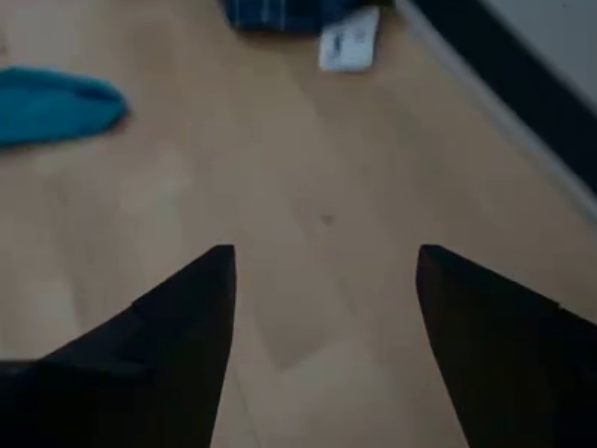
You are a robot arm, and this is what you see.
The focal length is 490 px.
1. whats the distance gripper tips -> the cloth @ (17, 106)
11.5 in
